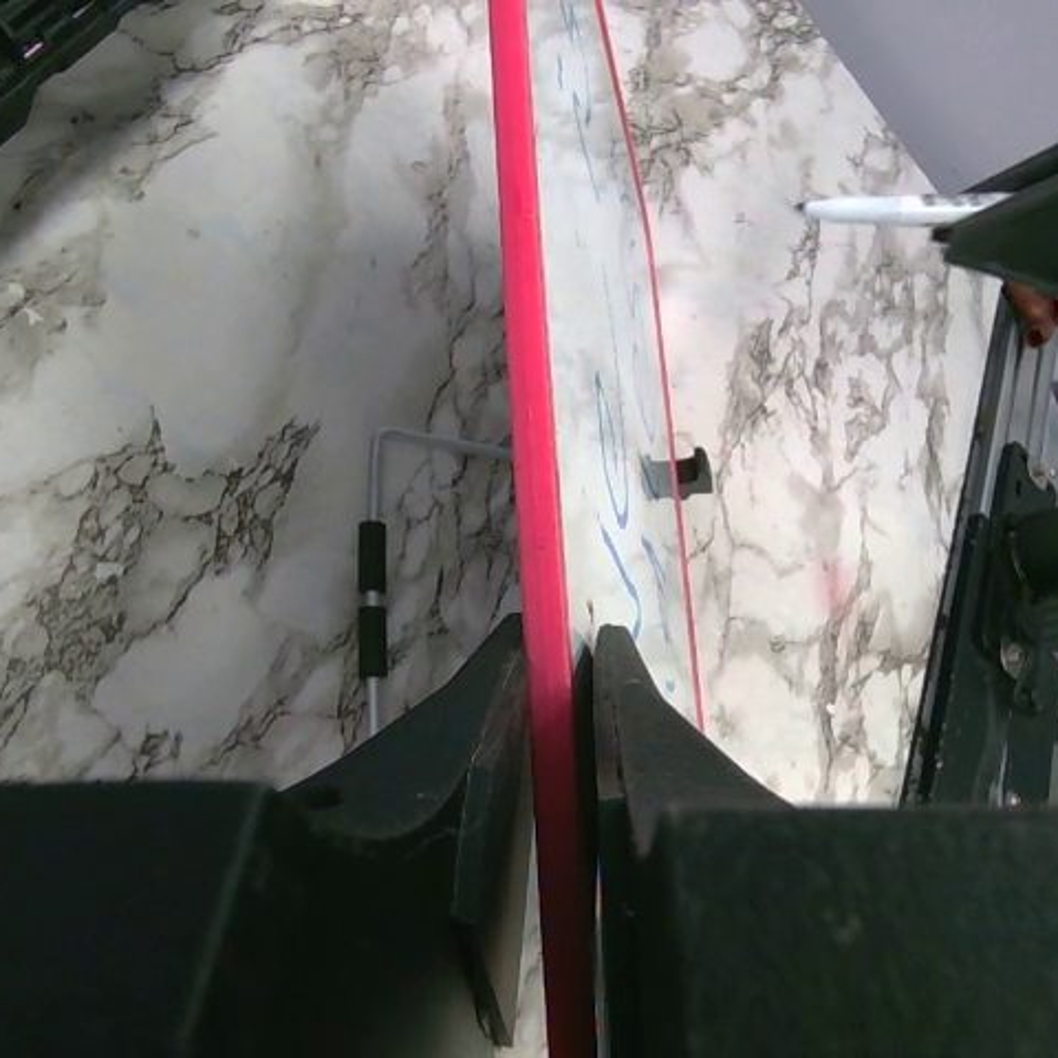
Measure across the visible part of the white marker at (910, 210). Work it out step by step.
True size ≈ 5.7 cm
Edge pixels: (799, 210), (979, 210)
Apparent size = 979 − 799 = 180 px
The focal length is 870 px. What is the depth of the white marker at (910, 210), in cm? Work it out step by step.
Distance = focal length × true size ÷ apparent size = 870 × 5.7 ÷ 180 = 27.6 cm
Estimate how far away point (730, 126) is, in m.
0.557
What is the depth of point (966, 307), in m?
0.709
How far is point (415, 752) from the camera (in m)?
0.088
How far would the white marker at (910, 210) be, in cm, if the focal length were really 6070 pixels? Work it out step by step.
Distance = focal length × true size ÷ apparent size = 6070 × 5.7 ÷ 180 = 192.2 cm
